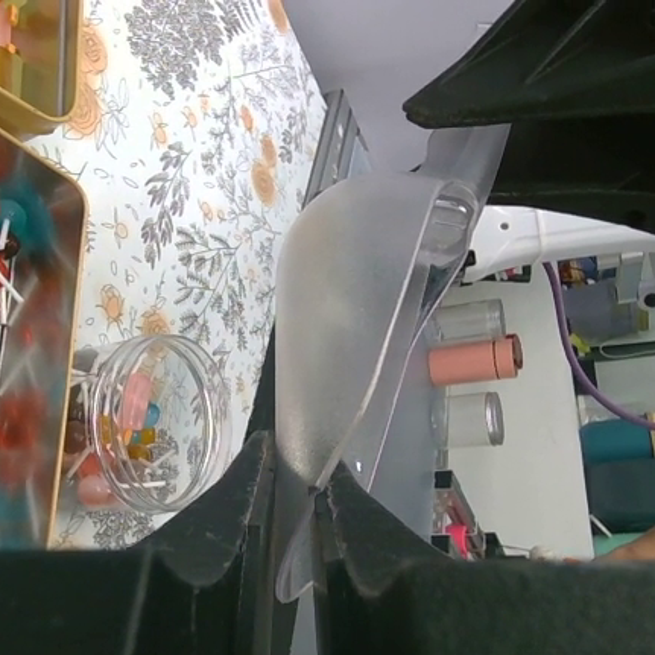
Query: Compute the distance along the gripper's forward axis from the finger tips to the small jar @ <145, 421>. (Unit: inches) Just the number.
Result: 3.7
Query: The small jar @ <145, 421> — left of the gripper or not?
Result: yes
